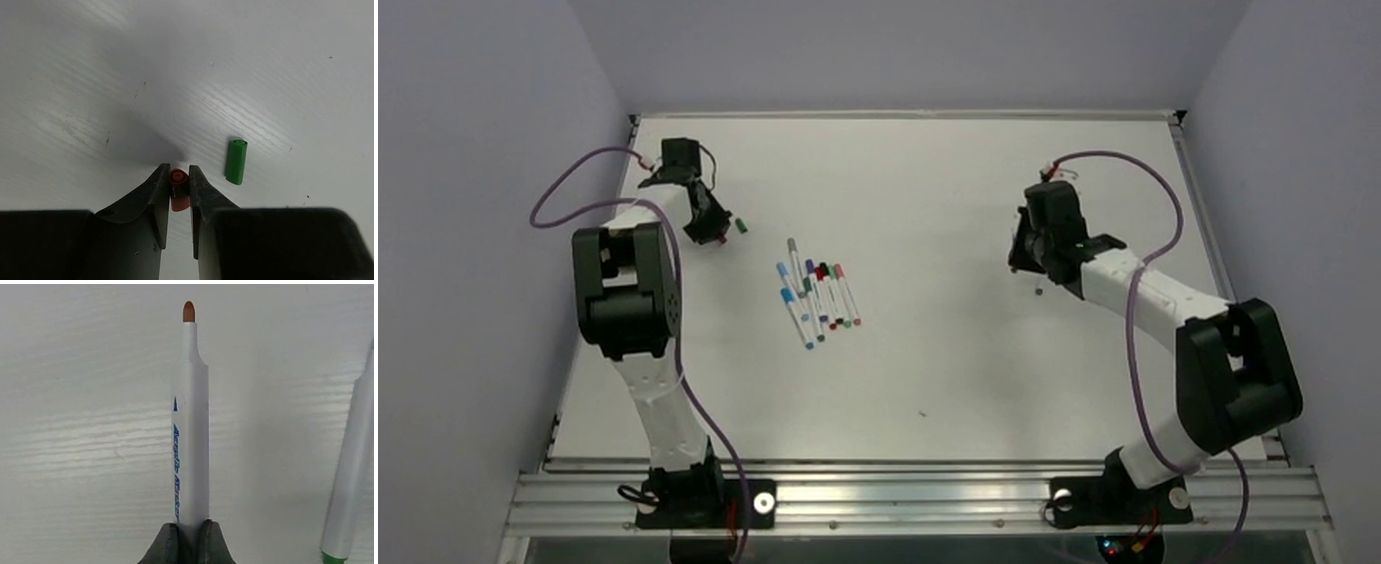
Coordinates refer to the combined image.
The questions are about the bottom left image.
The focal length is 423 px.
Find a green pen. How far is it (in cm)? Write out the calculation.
Location: (353, 460)
Opposite edges: (341, 448), (371, 454)
Apparent span = √((371 - 341)² + (454 - 448)²) = 31 px
Physical span ≈ 1.4 cm
Depth = focal length × physical span / apparent span = 423 × 1.4 / 31 = 19.1 cm
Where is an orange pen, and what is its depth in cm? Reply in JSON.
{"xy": [191, 423], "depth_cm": 13.0}
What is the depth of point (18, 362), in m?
0.232
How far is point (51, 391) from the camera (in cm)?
23.0
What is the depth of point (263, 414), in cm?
20.9
